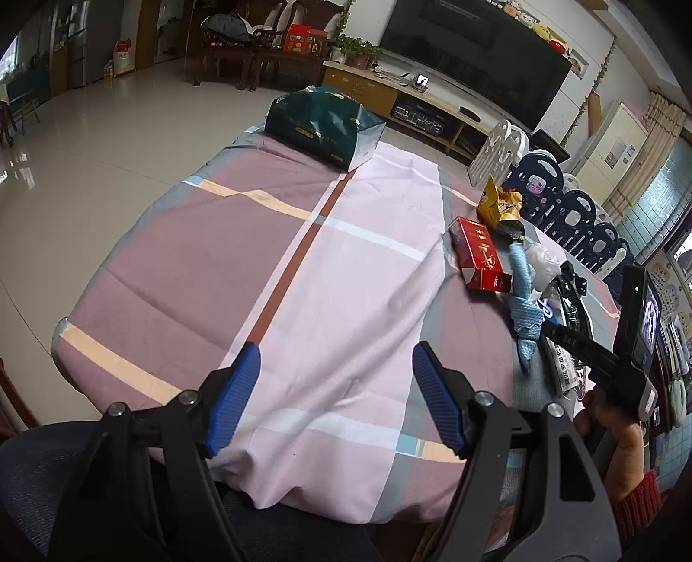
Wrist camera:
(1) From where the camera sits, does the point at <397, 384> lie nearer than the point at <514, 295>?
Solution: yep
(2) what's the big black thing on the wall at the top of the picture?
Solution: a flat screen tv
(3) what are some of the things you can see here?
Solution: there's a dark green bag, a red box, a yellow packet, a knotted light blue cloth, some chairs, a tv and a hand holding a black device.
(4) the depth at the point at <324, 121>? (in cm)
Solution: 31.8 cm
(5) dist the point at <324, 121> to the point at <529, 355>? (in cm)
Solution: 38.8 cm
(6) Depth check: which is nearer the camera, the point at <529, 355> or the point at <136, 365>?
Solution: the point at <136, 365>
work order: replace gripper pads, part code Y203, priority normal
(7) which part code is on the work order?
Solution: the part code on the work order is Y203.
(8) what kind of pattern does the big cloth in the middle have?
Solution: it has a large plaid pattern of wide crossing stripes and blocks.
